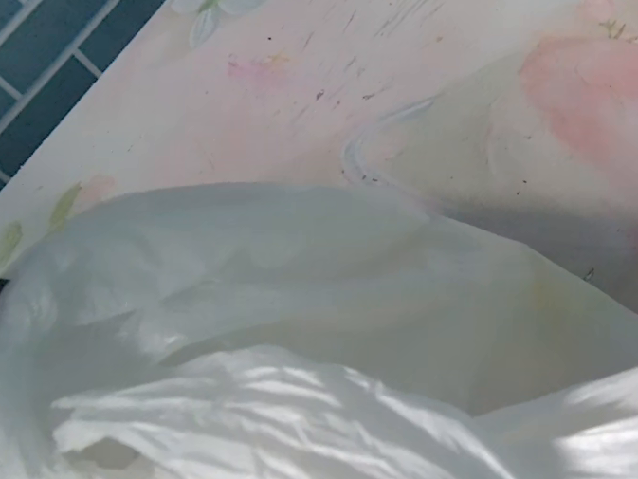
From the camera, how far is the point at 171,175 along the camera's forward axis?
0.544 meters

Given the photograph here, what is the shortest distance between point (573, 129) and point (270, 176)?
212mm

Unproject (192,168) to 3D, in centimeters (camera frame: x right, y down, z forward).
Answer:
(-8.4, -4.3, 53.6)

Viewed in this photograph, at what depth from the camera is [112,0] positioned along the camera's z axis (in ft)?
2.358

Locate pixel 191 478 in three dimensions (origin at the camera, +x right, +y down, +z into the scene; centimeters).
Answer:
(-2.0, 3.7, 11.0)

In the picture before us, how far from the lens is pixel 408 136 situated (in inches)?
17.03

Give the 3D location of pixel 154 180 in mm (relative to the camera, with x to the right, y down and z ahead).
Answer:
(-114, -35, 552)

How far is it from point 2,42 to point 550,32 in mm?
481

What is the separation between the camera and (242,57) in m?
0.580

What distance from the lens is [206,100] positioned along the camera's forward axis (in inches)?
22.57

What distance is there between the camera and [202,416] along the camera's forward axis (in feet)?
0.374

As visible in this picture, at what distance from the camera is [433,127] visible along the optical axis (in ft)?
1.390

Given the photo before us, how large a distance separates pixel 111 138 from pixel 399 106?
10.59 inches

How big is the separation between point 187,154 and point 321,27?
13.6 cm

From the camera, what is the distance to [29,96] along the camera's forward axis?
0.705 m

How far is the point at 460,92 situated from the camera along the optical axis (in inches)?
16.87
